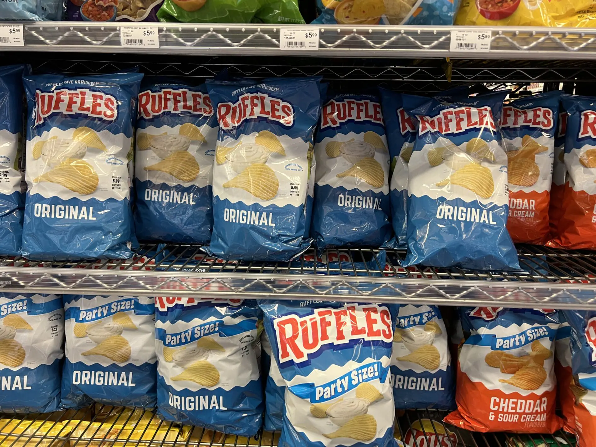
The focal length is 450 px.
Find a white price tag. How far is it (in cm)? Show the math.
Location: (470, 40)
Endpoints: (451, 40), (490, 41)
Apparent size = sqrt((490 - 451)^2 + (41 - 40)^2) = 39 px
Physical size ≈ 6.3 cm
Distance = focal length * physical size / apparent size = 450 * 6.3 / 39 = 72.7 cm
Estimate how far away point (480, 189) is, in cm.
85.9
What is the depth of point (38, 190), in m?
0.876
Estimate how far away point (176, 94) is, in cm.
96.9
